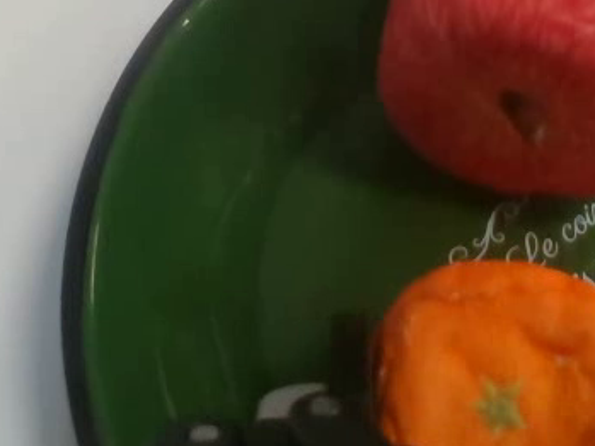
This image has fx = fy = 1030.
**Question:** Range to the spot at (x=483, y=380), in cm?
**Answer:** ~15.9 centimetres.

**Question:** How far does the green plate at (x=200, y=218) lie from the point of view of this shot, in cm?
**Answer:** ~23.4 centimetres.

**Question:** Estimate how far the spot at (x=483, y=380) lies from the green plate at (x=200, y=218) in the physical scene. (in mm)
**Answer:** ~93 millimetres.

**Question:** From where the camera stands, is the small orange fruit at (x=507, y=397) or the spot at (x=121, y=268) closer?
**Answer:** The small orange fruit at (x=507, y=397).

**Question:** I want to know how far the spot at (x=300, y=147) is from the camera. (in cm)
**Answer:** ~24.6 centimetres.

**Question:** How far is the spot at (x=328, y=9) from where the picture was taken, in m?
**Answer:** ~0.245 metres.

